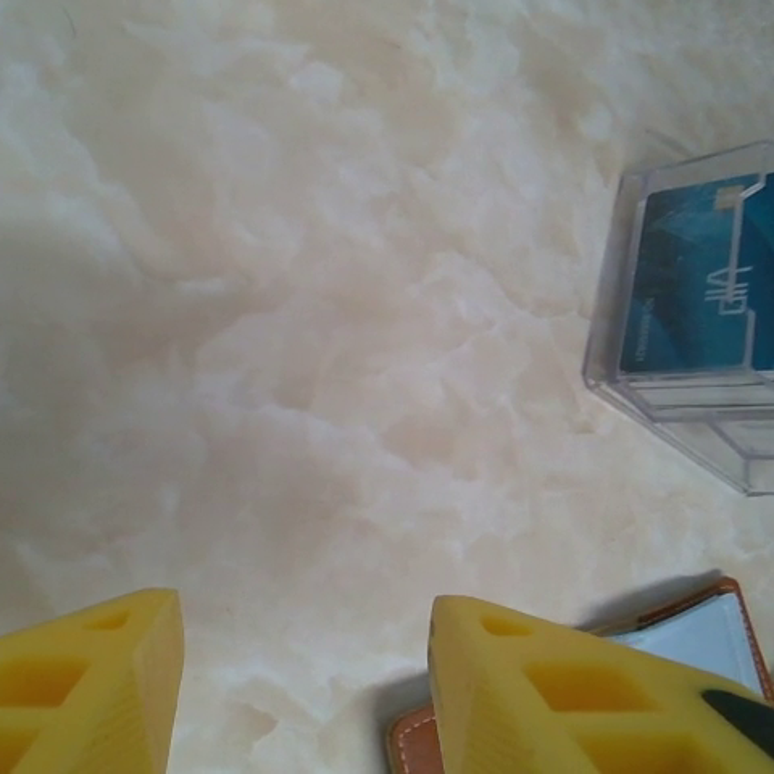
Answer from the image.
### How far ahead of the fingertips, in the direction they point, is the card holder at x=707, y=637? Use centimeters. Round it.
Approximately 8 centimeters

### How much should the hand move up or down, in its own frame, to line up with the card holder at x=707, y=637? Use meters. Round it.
Down: 0.09 meters

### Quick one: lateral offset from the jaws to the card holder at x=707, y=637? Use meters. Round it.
Right: 0.13 meters

